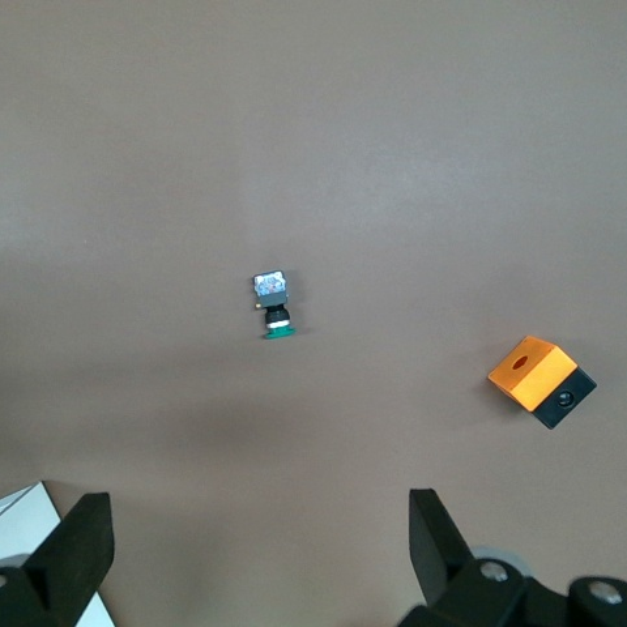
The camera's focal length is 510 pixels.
Prompt: Across, is the orange block bigger than 5 cm?
Options: No | Yes
Response: Yes

Prompt: Where along the depth axis is the orange block, counting from the camera?
Options: 54.7 cm | 31.9 cm
Response: 54.7 cm

